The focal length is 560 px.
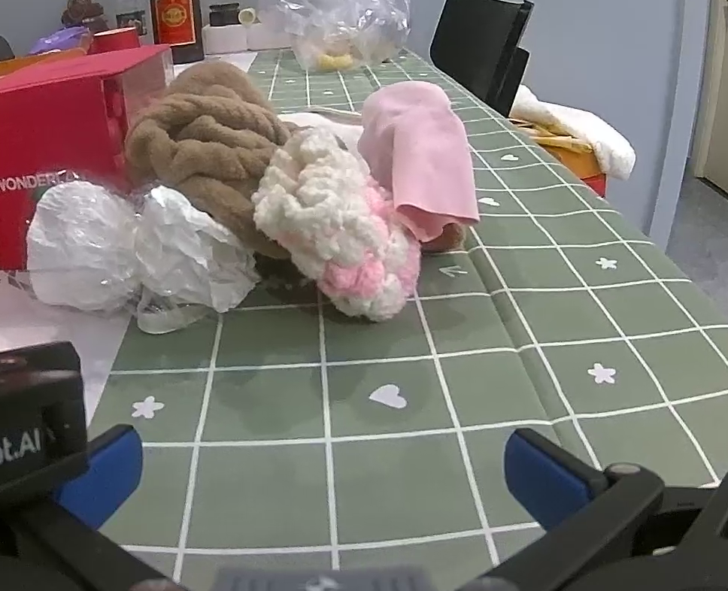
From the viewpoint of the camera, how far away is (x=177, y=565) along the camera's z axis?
155mm

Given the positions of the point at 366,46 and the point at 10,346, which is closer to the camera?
the point at 10,346

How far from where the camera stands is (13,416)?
0.231ft

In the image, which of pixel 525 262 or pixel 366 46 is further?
pixel 366 46

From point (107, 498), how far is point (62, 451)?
0.087ft

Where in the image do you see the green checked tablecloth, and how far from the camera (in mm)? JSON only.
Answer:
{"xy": [485, 363], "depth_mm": 241}

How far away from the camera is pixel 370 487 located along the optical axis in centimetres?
18.4

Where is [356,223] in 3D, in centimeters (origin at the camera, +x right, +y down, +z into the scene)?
(-0.3, -2.8, 21.9)

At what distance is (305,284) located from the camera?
0.967 ft

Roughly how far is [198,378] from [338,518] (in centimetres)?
9.4

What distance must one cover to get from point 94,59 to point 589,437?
1.129 feet

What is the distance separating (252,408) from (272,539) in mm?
63

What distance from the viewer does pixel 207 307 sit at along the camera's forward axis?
0.867 ft

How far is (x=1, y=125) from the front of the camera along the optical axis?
10.32 inches

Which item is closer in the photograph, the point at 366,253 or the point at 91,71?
the point at 366,253

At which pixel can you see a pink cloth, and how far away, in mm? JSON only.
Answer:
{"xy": [429, 160], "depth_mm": 269}

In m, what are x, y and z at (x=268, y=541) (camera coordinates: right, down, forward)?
(-0.029, 0.078, 0.164)

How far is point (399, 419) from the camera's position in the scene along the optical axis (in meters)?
0.212

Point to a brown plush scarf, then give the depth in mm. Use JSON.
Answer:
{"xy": [207, 145], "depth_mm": 253}

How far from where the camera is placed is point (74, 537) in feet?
0.214

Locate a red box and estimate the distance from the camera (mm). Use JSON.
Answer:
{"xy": [49, 153], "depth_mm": 275}
